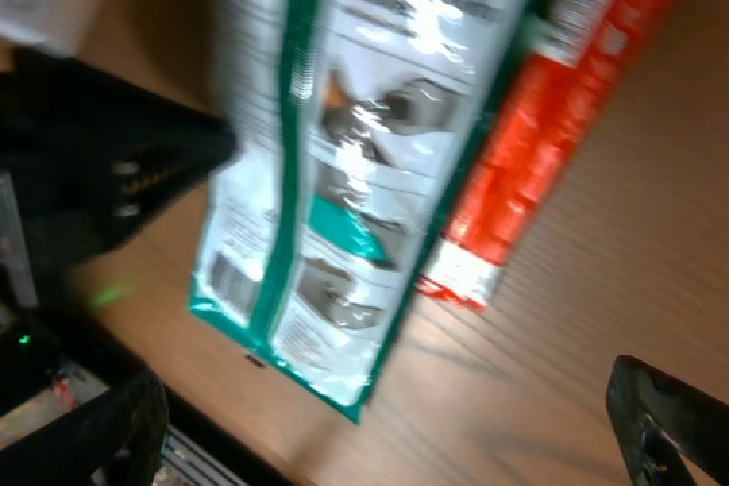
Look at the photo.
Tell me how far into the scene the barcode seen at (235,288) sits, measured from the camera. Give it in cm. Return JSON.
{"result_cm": 27.2}

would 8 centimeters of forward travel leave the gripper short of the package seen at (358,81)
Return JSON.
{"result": true}

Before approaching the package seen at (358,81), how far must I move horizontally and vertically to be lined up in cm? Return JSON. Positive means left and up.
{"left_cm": 0.9, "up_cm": 5.5}

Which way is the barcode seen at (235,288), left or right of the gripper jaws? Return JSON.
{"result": "left"}

